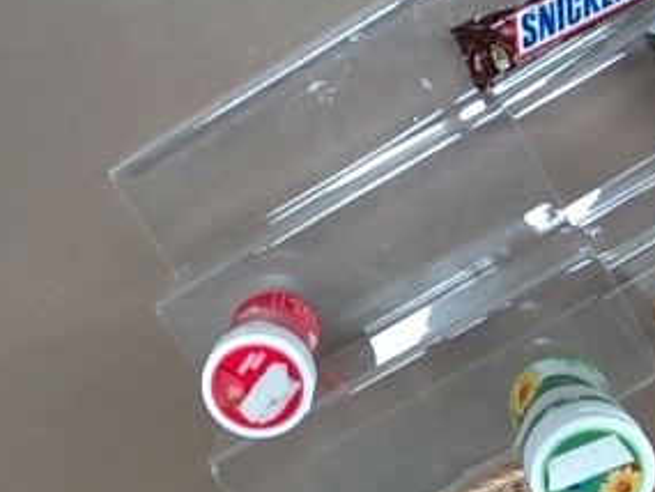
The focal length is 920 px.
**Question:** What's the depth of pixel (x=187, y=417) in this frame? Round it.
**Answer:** Close to 25 in.

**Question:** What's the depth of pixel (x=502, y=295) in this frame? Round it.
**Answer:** Close to 22 in.

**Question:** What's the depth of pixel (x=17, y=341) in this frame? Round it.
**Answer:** Close to 24 in.

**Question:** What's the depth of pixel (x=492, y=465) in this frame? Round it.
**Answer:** Close to 23 in.

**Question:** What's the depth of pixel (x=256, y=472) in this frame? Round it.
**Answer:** Close to 20 in.

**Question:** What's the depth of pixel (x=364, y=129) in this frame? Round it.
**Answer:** Close to 22 in.

